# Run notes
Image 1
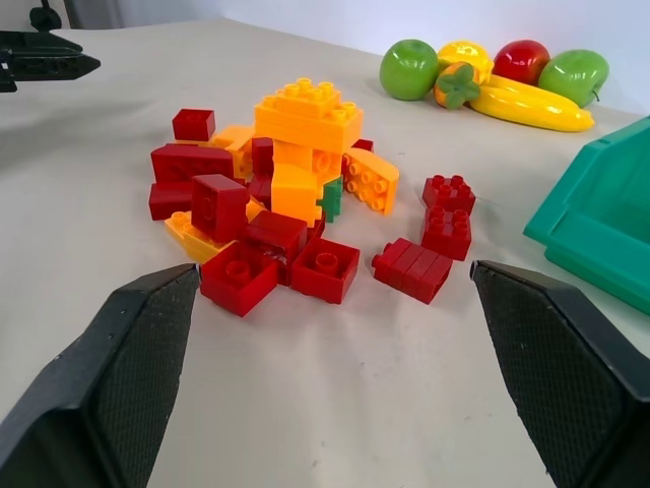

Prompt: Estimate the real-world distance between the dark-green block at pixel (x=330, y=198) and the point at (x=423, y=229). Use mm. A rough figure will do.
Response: 64 mm

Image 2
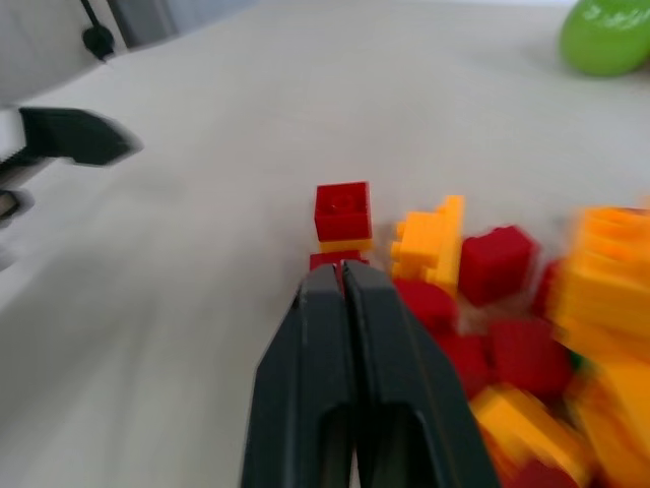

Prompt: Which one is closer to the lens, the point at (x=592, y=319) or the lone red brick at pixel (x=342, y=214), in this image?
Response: the point at (x=592, y=319)

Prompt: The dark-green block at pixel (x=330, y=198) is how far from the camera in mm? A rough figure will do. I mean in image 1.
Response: 257 mm

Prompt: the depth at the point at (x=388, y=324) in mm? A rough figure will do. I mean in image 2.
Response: 68 mm

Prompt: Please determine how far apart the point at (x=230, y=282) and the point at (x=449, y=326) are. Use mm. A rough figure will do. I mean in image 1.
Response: 113 mm

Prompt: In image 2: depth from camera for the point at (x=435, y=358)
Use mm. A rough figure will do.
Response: 65 mm

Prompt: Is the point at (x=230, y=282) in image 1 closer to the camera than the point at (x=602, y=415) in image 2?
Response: no

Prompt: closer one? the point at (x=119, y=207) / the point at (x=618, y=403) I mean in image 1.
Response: the point at (x=618, y=403)

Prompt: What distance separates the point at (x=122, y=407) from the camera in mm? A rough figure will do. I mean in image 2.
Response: 175 mm

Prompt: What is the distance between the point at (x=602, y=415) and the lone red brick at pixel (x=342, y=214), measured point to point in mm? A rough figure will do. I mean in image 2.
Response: 128 mm

